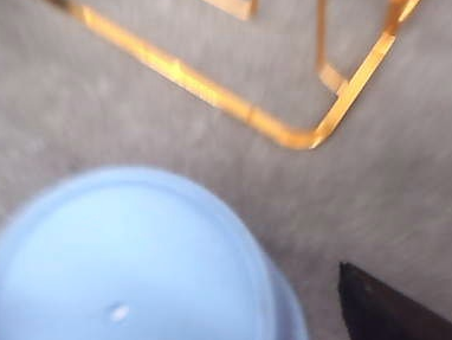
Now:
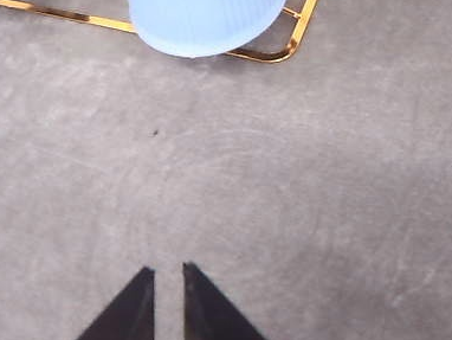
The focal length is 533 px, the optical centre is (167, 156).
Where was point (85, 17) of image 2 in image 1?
[66, 2]
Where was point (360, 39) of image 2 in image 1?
[416, 150]
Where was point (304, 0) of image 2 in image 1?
[355, 70]
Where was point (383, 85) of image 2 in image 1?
[431, 231]
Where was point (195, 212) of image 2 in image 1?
out of view
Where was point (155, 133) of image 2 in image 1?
hidden
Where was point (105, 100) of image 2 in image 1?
[60, 133]
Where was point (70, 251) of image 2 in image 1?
out of view
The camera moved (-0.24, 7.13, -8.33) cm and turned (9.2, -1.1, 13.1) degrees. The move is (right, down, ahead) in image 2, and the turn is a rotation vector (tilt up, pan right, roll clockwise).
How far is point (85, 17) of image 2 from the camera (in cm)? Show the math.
Same point in image 1: (66, 2)
Lens distortion: small
Without the rotation = (66, 2) rotated by (-9.2, 1.1, -13.1) degrees = (58, 116)
Disparity in y = 116 − 17 = 99 px
Pixels from centre = 116 − 156 = -40 px
Depth = (focal length × move down − pixels from centre × move ahead) / disparity = (533 × 7.13 − (-40) × (-8.33)) / 99 = (3800.29 − 333.2) / 99 = 3467.09 / 99 = 35.0 cm
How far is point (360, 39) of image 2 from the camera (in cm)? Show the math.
Same point in image 1: (416, 150)
Lens distortion: small
Without the rotation = (416, 150) rotated by (-9.2, 1.1, -13.1) degrees = (431, 177)
Disparity in y = 177 − 39 = 138 px
Pixels from centre = 177 − 156 = 21 px
Depth = (focal length × move down − pixels from centre × move ahead) / disparity = (533 × 7.13 − 21 × (-8.33)) / 138 = (3800.29 − (-174.93)) / 138 = 3975.22 / 138 = 28.8 cm
